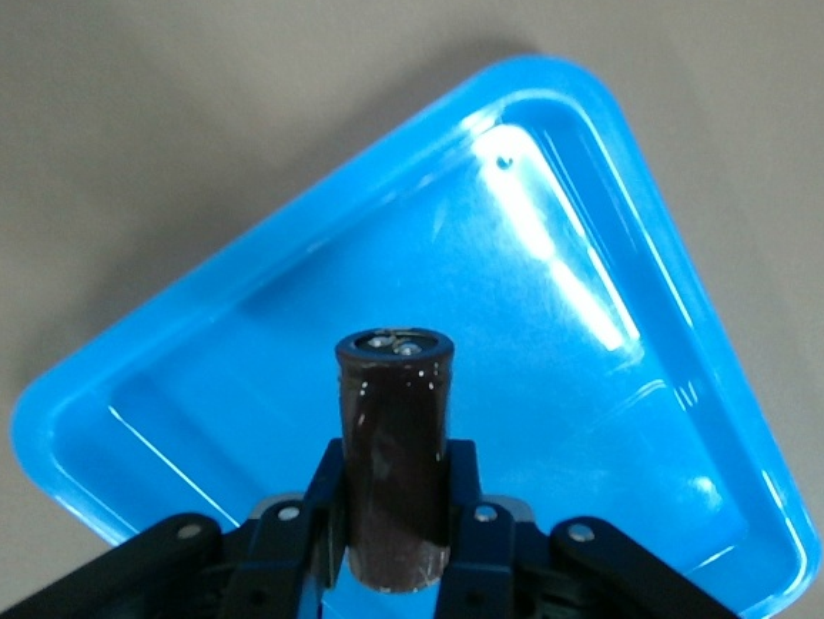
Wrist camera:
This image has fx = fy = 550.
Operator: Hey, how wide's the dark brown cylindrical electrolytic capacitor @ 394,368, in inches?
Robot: 0.9 inches
